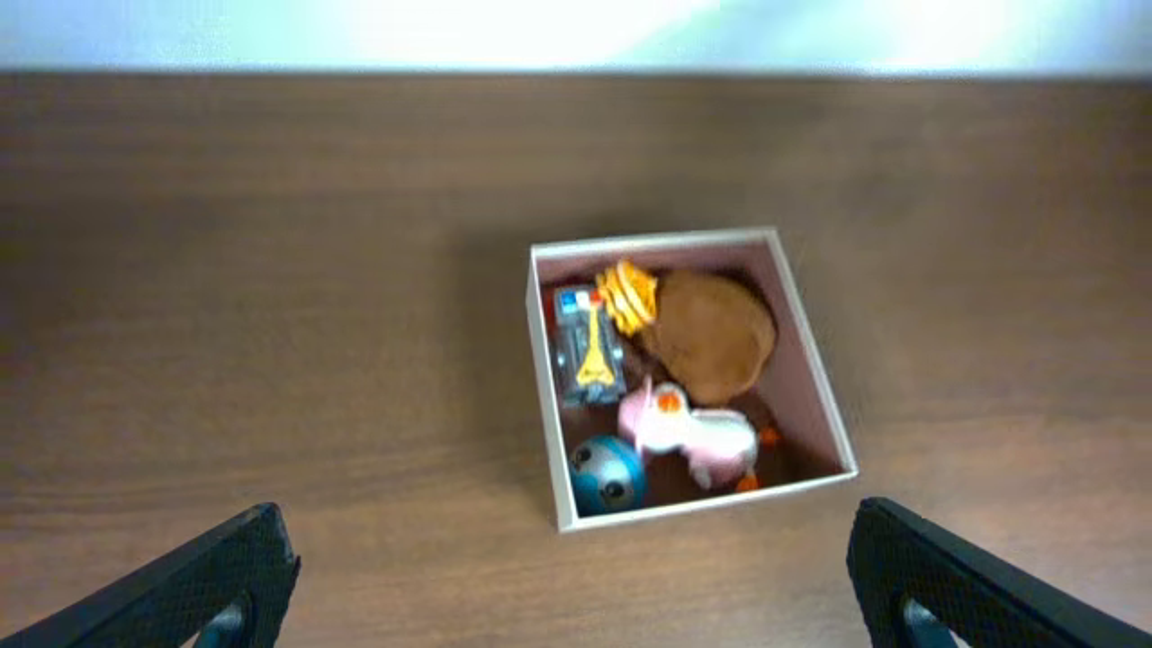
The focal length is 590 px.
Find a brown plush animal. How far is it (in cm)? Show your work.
Pixel: (710, 335)
Edge pixels: (660, 280), (755, 381)
Size in pixels = sqrt((755 - 660)^2 + (381 - 280)^2) = 139 px
True size ≈ 10.3 cm
Depth = focal length * true size / size in pixels = 590 * 10.3 / 139 = 43.7 cm
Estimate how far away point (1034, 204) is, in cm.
62.2
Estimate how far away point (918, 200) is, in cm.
60.4
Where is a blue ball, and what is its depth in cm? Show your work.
Pixel: (605, 467)
Edge pixels: (600, 436), (614, 512)
Size in pixels = sqrt((614 - 600)^2 + (512 - 436)^2) = 77 px
True size ≈ 5.2 cm
Depth = focal length * true size / size in pixels = 590 * 5.2 / 77 = 39.8 cm
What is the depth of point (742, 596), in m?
0.428
